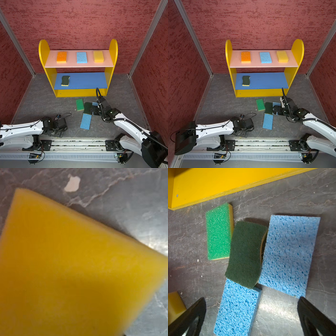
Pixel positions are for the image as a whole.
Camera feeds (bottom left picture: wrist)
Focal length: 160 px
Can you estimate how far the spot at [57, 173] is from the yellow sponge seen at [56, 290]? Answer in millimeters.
57 mm
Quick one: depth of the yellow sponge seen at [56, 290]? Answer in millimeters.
73 mm
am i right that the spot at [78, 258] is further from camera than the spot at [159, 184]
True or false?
False
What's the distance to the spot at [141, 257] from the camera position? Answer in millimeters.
75 mm
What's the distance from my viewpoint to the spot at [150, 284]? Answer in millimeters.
79 mm
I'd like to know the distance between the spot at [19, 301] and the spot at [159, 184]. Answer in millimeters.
90 mm
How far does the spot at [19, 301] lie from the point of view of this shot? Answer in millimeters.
72 mm
